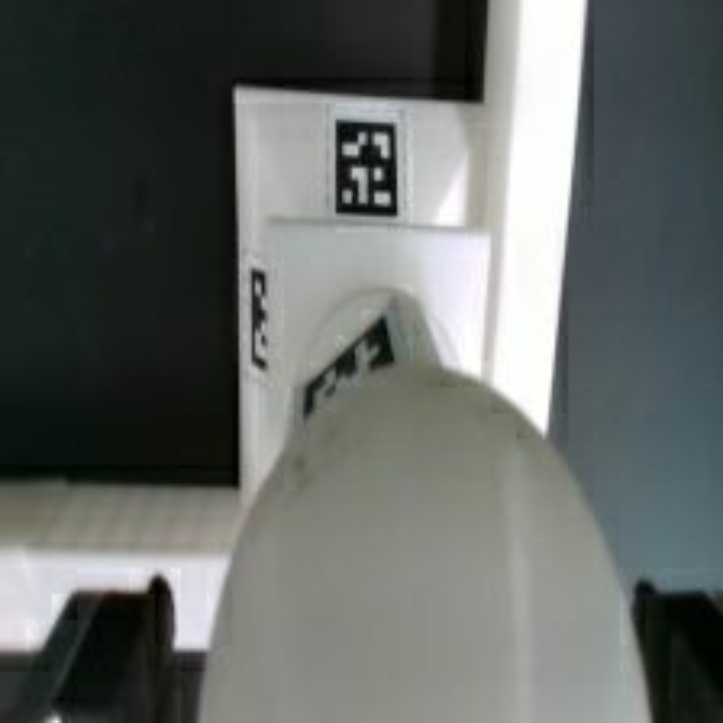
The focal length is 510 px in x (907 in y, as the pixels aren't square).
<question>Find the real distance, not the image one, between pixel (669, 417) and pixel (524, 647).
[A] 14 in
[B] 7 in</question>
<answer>[B] 7 in</answer>
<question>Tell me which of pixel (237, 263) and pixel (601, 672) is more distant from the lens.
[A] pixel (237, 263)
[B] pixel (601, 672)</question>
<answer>[A] pixel (237, 263)</answer>
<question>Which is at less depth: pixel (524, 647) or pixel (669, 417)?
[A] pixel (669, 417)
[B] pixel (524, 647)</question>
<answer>[B] pixel (524, 647)</answer>
